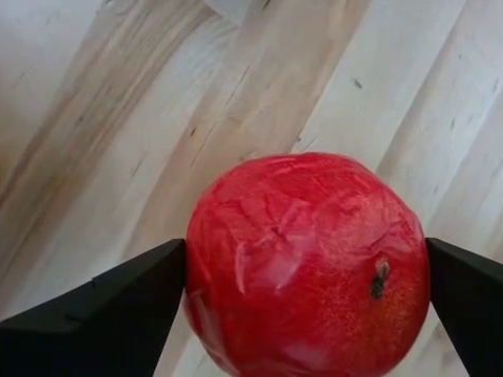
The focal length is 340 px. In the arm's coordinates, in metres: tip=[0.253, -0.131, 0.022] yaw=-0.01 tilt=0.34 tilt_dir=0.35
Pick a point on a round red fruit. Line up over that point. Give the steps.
Round red fruit: at (302, 261)
Spot straight below the gripper: (305, 250)
Offset right in the image ~ -0.011 m
Offset up in the image ~ 0.009 m, ignoring height (the point only appears below the landing spot because of the viewpoint)
Image right, in the arm's axes = (cos(yaw), sin(yaw)) = (cos(-0.01), sin(-0.01)) = (1.000, -0.010)
Image up, in the arm's axes = (-sin(yaw), cos(yaw)) = (0.010, 1.000)
Move = offset right * image right + offset up * image up = -0.011 * (1.000, -0.010) + 0.009 * (0.010, 1.000) = (-0.011, 0.009) m
New position = tip + move = (0.253, -0.131) + (-0.011, 0.009) = (0.242, -0.122) m
Length of the move = sqrt((-0.011)**2 + 0.009**2) = 0.014 m
Lined up already (within 0.02 m)? 0.014 < 0.02, so yes
